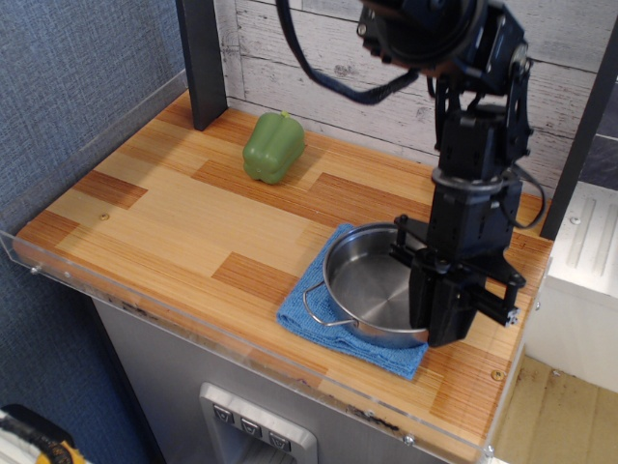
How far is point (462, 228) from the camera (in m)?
0.335
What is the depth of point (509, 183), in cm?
34.0
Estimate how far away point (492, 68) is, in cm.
28.0
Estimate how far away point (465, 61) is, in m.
0.268
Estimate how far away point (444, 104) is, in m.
0.333
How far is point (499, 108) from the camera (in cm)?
34.8
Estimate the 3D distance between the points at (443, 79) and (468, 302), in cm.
13.2
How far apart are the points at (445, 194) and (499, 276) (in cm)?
5.6
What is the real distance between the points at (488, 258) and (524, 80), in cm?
10.2
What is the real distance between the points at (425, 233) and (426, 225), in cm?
1.3
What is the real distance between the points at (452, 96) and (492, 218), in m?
0.075
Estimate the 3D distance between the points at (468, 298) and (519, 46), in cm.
14.3
